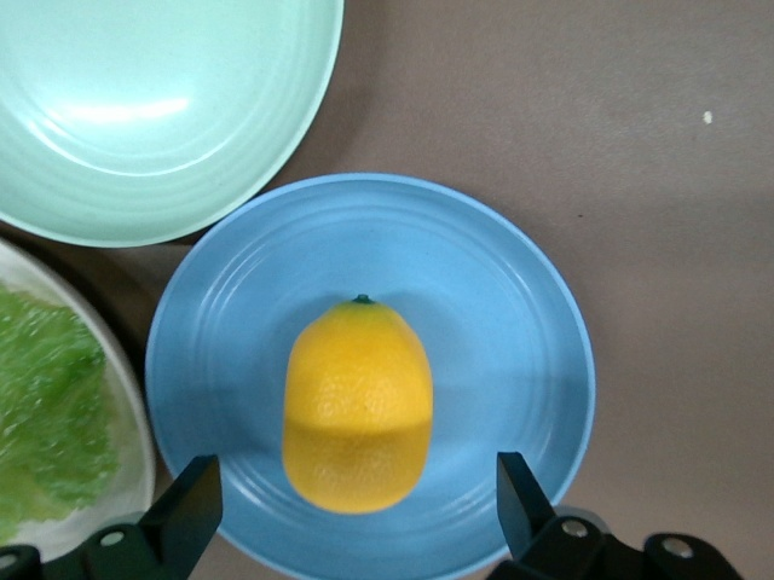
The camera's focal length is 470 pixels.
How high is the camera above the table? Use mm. 217 mm
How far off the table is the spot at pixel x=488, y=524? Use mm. 22 mm
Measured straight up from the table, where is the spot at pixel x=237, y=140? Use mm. 19 mm
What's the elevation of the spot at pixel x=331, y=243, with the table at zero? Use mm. 18 mm
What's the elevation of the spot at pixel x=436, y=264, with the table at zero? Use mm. 16 mm
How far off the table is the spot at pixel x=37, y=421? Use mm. 20 mm
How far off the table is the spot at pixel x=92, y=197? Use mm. 18 mm
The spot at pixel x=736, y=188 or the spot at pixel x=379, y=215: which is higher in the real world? The spot at pixel x=379, y=215
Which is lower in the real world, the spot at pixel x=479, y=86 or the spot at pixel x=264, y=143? The spot at pixel x=479, y=86
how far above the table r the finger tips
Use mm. 71 mm
